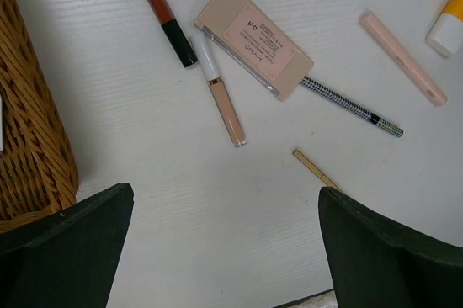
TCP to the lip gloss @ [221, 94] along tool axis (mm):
138
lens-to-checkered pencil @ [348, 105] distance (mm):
316
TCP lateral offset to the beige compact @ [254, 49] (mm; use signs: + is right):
21
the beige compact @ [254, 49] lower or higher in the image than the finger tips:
higher
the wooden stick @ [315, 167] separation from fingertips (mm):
200
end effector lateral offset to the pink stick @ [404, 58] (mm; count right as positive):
168
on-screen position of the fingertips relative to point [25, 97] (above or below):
below
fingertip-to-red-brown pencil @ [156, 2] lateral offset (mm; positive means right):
-57
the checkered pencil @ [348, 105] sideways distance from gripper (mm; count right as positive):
114
